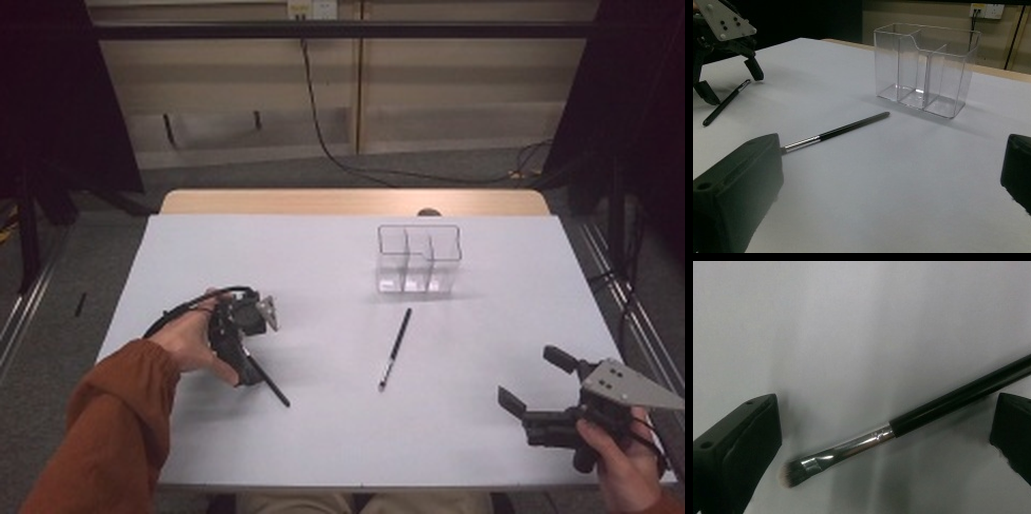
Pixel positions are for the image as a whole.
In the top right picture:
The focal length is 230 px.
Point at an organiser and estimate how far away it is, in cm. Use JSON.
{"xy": [925, 68], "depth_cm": 29.0}
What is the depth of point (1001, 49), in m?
1.340
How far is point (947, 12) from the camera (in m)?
1.399
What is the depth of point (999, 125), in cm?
28.8
